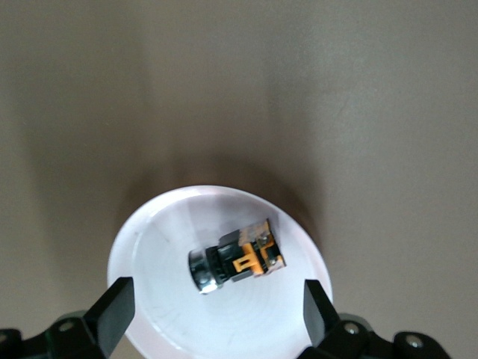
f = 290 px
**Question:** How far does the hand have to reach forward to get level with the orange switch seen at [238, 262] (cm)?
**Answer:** 3.8 centimetres

